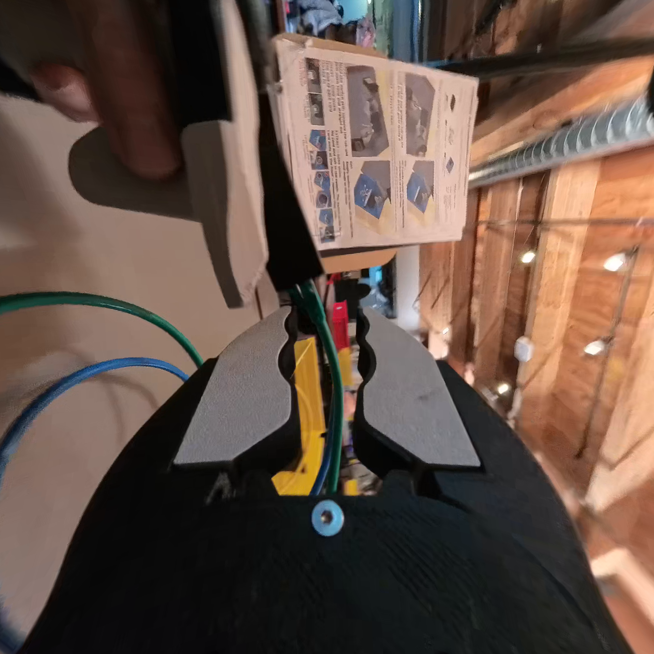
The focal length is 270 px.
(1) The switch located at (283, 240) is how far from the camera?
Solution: That's 11.3 cm.
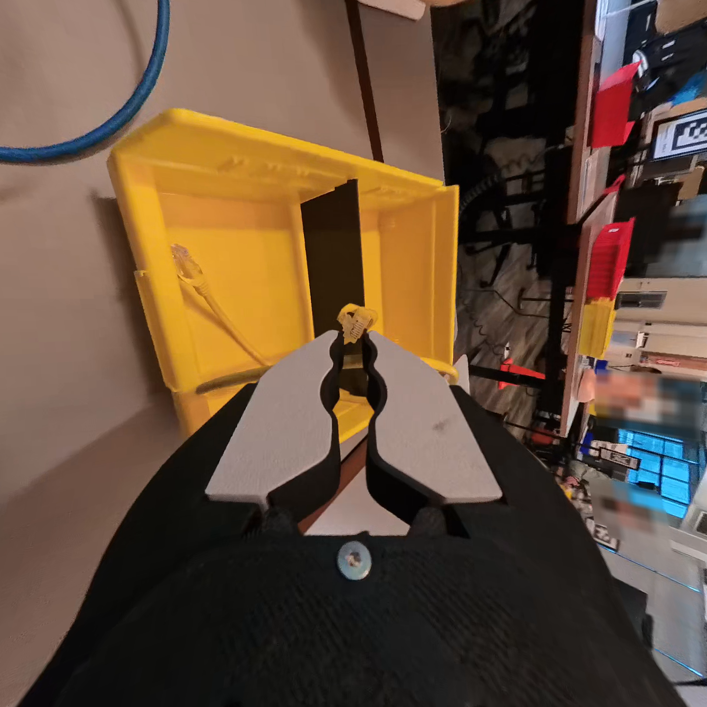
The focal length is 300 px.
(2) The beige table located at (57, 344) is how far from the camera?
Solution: That's 18.8 cm.
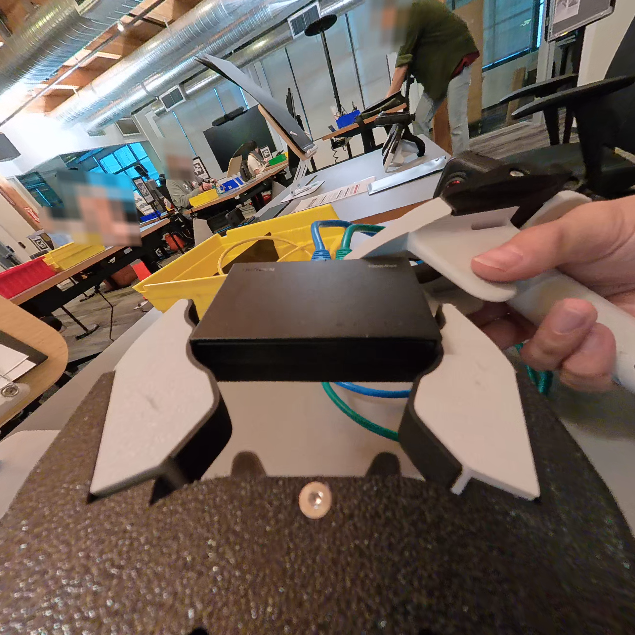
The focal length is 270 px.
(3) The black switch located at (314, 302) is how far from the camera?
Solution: That's 10.0 cm.
